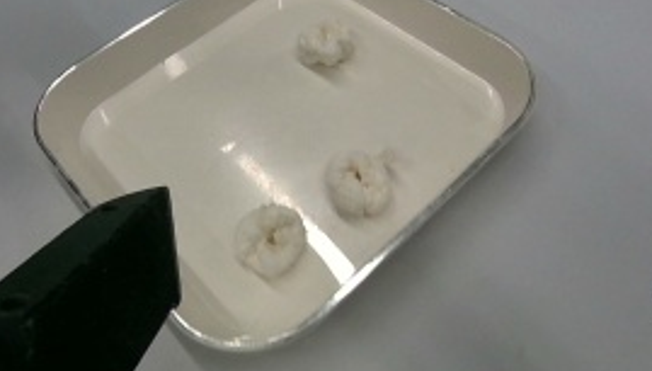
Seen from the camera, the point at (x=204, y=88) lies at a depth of 23cm.
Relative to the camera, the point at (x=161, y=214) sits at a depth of 9cm.
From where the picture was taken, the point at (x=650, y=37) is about 21cm away.
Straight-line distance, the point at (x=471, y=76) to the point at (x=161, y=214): 15cm.
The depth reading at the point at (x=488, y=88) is 20cm.
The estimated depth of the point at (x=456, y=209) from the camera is 18cm.
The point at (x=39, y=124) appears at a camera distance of 21cm.
